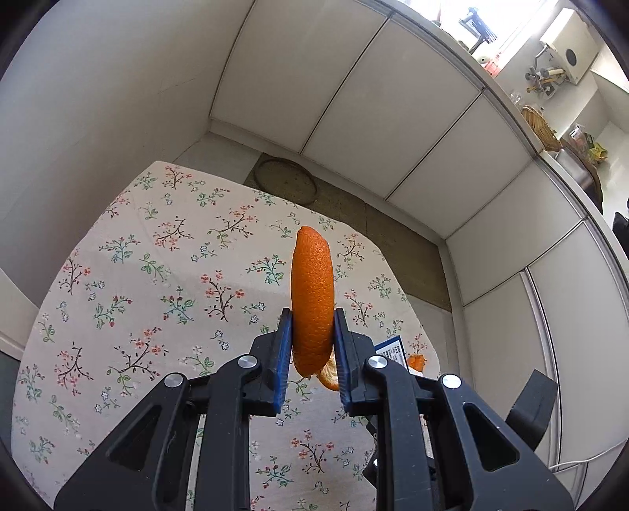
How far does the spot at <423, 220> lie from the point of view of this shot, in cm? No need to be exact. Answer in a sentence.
From where the picture was taken, the spot at <423, 220> is about 103 cm away.

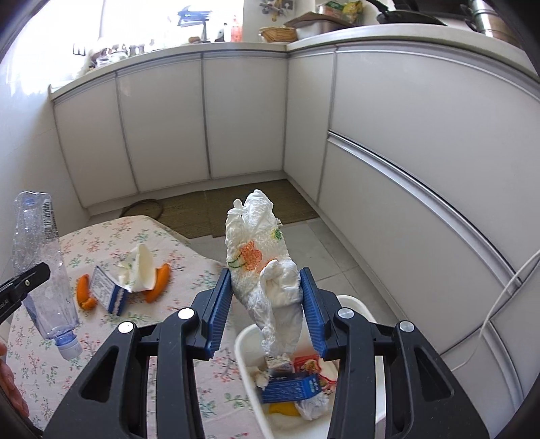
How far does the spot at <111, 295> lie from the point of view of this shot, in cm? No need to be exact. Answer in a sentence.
From where the picture was taken, the spot at <111, 295> is about 27 cm away.

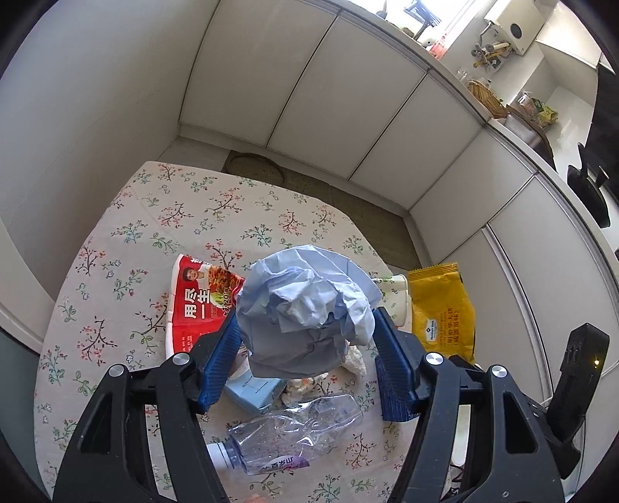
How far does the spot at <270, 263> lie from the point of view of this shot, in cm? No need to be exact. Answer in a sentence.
From where the picture was taken, the spot at <270, 263> is about 10 cm away.

